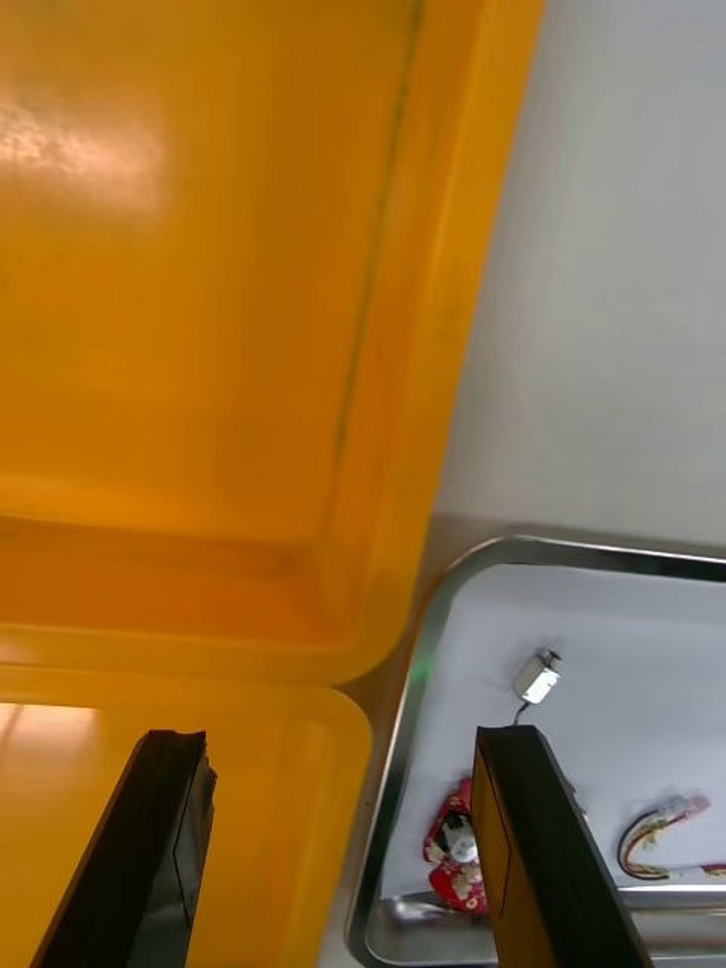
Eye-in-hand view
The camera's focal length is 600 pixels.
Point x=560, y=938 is 193 mm above the table.
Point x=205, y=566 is 18 mm above the table.
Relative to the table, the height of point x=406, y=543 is 66 mm.
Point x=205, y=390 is 0 mm above the table.
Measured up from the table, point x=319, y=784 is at 65 mm.
